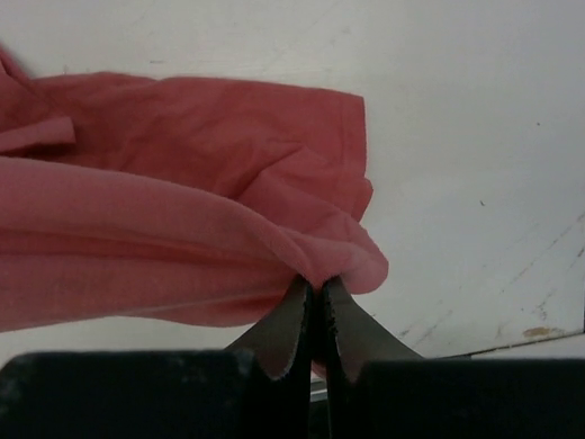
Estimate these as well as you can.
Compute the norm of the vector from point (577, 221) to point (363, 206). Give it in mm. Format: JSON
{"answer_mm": 226}
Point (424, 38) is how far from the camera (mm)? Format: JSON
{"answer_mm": 362}
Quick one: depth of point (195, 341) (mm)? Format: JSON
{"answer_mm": 365}
